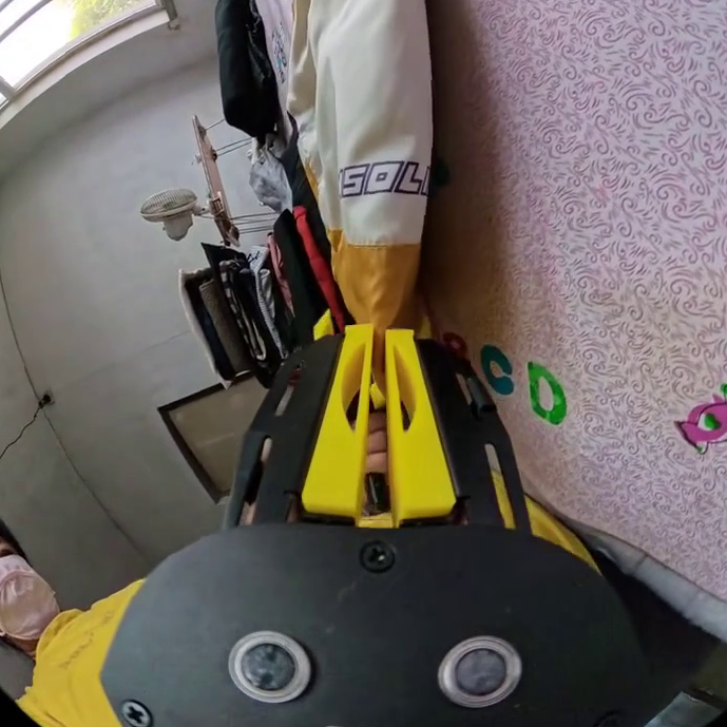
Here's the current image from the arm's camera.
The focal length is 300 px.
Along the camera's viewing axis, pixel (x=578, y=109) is 7.5 cm out.
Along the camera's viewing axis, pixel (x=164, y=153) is 138.2 cm out.
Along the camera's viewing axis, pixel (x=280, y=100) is 64.9 cm out.
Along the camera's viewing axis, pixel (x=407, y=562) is 4.7 cm out.
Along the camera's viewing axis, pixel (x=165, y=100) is 124.0 cm out.
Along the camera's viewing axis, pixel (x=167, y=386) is 182.9 cm out.
